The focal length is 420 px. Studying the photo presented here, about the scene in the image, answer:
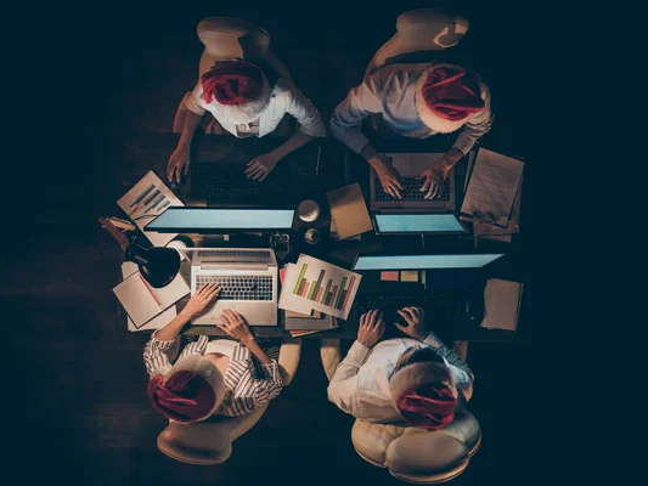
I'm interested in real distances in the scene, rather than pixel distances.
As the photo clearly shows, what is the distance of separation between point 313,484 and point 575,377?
2073mm

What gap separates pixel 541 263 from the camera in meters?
3.05

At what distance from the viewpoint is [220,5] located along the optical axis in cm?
310

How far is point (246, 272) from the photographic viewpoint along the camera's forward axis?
222 centimetres

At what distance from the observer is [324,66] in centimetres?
308

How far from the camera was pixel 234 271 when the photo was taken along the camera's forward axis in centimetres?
222

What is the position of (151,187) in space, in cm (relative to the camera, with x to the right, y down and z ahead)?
(-97, -31, 235)

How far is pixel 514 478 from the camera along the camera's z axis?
3005 millimetres

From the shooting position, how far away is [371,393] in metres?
2.14

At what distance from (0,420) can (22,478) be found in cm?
45

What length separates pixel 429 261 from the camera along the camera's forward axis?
2.04 m

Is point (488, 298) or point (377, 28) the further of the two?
point (377, 28)

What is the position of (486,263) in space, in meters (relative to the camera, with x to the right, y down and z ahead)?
(0.87, 0.11, 2.20)

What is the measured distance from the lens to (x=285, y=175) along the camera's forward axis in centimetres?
230

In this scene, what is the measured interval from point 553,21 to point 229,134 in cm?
261

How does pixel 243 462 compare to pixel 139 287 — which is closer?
pixel 139 287

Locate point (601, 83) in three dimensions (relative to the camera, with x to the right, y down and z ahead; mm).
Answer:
(2101, -1211, 3112)

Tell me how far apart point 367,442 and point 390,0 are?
301 centimetres

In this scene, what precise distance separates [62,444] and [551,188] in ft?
13.3

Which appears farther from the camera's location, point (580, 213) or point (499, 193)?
point (580, 213)

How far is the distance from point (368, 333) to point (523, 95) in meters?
2.18
